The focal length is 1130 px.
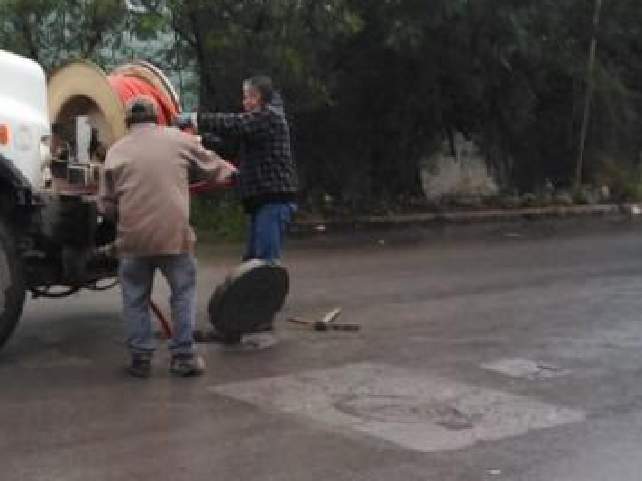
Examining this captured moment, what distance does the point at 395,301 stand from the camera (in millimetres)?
9634

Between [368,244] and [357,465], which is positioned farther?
[368,244]

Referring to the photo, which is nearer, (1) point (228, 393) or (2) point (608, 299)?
(1) point (228, 393)

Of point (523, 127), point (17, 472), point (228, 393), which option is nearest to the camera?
point (17, 472)

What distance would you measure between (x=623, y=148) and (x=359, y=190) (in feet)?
23.9

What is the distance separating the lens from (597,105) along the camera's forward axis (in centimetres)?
2007

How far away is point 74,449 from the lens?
206 inches

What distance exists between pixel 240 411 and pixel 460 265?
6.48 metres

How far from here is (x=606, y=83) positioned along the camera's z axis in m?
19.4

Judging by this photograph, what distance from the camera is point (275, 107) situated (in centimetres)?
806

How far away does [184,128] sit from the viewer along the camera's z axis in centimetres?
749

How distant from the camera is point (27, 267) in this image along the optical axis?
282 inches

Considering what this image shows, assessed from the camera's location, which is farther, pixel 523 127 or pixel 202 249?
pixel 523 127

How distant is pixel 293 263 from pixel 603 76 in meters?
9.26

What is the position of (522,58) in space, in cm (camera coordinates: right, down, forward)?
(297, -274, 1758)

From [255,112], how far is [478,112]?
1067cm

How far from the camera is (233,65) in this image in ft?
44.9

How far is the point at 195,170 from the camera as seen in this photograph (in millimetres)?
6806

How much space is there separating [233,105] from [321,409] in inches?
333

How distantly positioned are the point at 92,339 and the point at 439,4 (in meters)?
8.36

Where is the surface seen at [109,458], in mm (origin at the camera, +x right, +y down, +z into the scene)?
(-971, 1006, 5129)

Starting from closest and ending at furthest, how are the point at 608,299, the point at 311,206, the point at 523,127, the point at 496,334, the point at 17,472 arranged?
the point at 17,472, the point at 496,334, the point at 608,299, the point at 311,206, the point at 523,127

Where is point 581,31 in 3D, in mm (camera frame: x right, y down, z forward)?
(4084, -3338, 18778)
